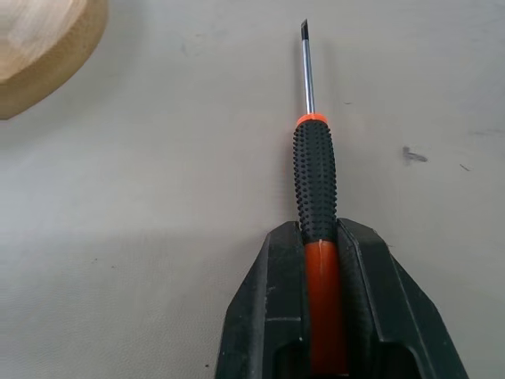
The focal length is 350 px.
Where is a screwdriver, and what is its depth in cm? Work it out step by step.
Position in the image: (313, 155)
Edge pixels: (297, 198), (336, 196)
Size in pixels = √((336 − 297)² + (198 − 196)²) = 39 px
True size ≈ 1.1 cm
Depth = focal length × true size ÷ size in pixels = 350 × 1.1 ÷ 39 = 9.9 cm
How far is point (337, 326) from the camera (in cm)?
7.7
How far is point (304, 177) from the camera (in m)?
0.103
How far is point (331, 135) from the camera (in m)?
0.120
